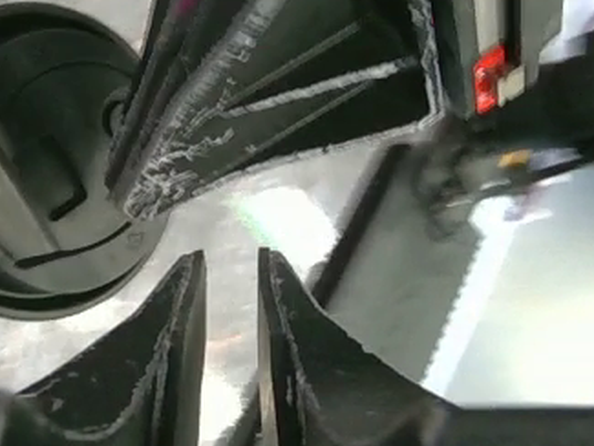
Measured from the camera, the point at column 127, row 333 is 100 mm away.
Looking through the camera, the point at column 510, row 384 is about 602 mm away.
The camera sees the point at column 492, row 11 at a depth of 137 mm.
The direct distance between the point at column 159, row 172 and the point at column 127, row 333 works out to 67 mm.
The point at column 510, row 384 and the point at column 487, row 57 are 501 mm apart.
The depth of the point at column 159, row 172 is 160 mm.
The depth of the point at column 185, row 90 is 145 mm.
The distance of the point at column 185, row 90 from the point at column 492, row 11 is about 62 mm.
